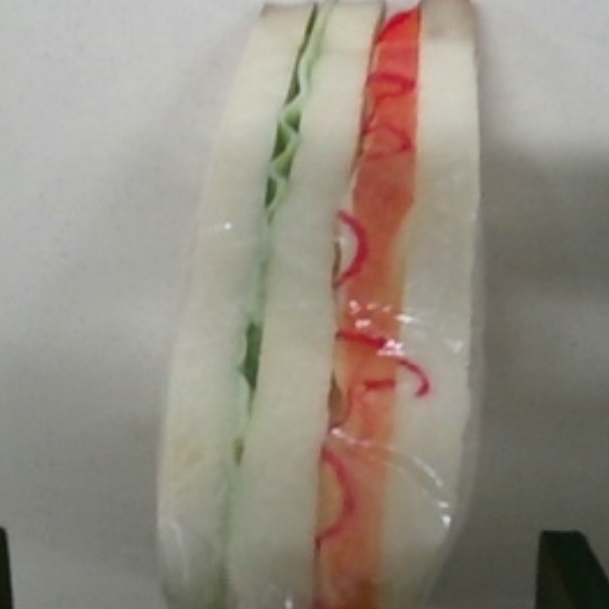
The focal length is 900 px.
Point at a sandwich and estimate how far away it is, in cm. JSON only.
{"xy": [331, 384], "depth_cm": 13.6}
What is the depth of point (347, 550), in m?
0.130
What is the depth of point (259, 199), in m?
0.155
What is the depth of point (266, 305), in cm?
14.3
